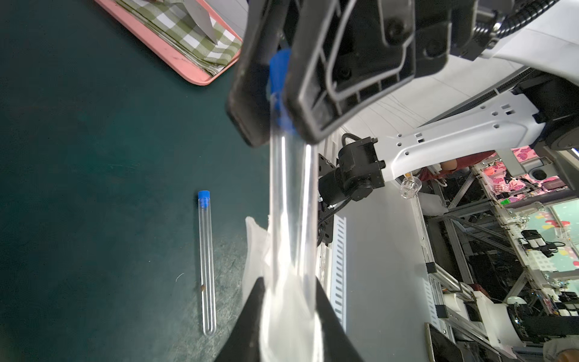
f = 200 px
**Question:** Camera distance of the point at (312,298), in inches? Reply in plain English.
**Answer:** Approximately 2.9 inches.

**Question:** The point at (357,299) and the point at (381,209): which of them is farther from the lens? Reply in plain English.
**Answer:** the point at (381,209)

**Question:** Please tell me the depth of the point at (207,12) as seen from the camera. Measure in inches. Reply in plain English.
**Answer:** Roughly 17.6 inches.

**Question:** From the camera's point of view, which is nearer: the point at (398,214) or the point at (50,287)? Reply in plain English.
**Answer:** Should be the point at (50,287).

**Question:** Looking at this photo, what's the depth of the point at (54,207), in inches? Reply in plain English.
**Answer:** Approximately 7.7 inches.

